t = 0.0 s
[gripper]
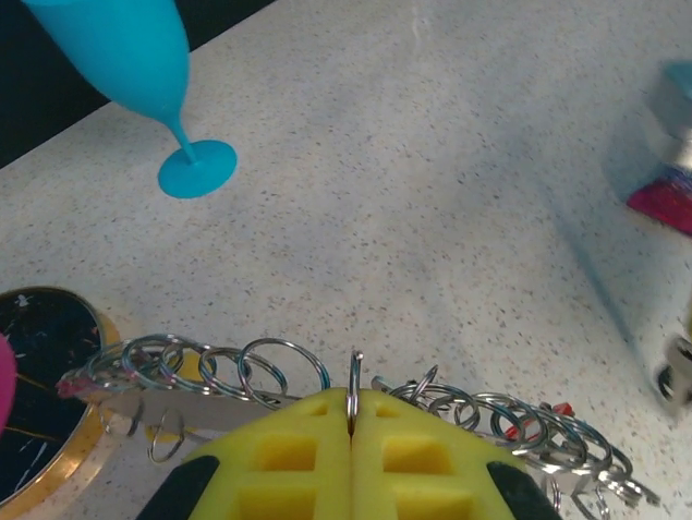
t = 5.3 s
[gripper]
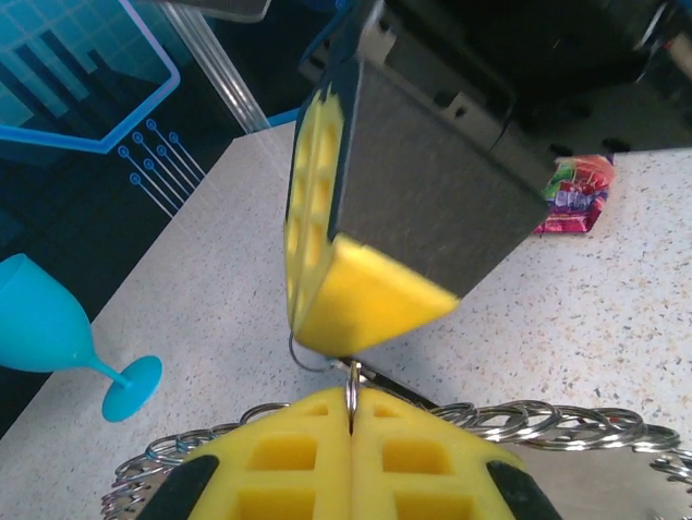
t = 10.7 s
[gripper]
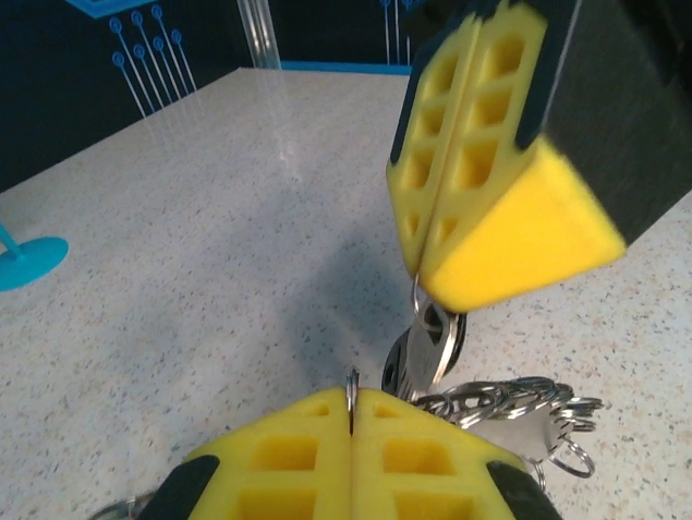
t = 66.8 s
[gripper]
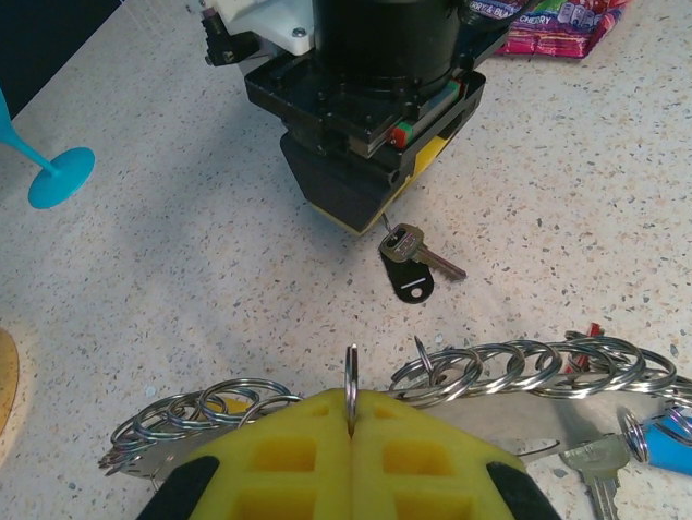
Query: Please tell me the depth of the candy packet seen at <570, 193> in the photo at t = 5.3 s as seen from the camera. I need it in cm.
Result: Its depth is about 32.9 centimetres.
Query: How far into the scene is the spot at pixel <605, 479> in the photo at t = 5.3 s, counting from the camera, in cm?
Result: About 12.3 centimetres from the camera.
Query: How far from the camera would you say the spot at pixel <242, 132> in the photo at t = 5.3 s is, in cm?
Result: Looks like 86.0 centimetres.
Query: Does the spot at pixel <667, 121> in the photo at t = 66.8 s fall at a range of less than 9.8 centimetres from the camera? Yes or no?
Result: no
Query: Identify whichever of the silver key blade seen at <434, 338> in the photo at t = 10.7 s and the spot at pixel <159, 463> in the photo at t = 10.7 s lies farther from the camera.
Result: The spot at pixel <159, 463> in the photo at t = 10.7 s lies farther out.
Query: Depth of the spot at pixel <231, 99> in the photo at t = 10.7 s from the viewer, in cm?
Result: About 65.4 centimetres from the camera.
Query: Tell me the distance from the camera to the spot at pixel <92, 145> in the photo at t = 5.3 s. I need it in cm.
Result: Roughly 60.6 centimetres.
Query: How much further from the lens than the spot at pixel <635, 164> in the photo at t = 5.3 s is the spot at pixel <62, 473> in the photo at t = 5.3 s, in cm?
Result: Depth difference is 5.6 centimetres.
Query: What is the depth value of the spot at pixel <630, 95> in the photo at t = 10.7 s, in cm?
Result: It's 8.2 centimetres away.
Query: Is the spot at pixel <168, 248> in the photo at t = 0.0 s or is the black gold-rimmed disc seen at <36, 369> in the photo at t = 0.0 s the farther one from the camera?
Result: Farther: the spot at pixel <168, 248> in the photo at t = 0.0 s
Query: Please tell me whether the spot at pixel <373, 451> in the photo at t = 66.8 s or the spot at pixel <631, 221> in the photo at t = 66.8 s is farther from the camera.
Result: The farther one is the spot at pixel <631, 221> in the photo at t = 66.8 s.
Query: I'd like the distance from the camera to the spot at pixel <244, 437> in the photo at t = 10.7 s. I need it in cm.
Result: Roughly 7.1 centimetres from the viewpoint.
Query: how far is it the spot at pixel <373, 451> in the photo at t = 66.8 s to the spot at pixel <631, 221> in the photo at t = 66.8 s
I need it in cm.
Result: They're about 21.1 centimetres apart.
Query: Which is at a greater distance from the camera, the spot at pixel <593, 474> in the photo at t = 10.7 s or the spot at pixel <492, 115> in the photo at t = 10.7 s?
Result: It would be the spot at pixel <593, 474> in the photo at t = 10.7 s.
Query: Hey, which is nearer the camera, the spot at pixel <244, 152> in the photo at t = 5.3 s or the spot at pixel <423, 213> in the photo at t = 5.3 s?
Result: It looks like the spot at pixel <423, 213> in the photo at t = 5.3 s is nearer.
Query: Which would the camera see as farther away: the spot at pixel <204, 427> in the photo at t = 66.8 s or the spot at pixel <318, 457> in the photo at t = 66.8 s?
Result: My answer is the spot at pixel <204, 427> in the photo at t = 66.8 s.
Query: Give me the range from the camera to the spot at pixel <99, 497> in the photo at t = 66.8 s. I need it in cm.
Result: The camera is 23.2 centimetres from the spot at pixel <99, 497> in the photo at t = 66.8 s.
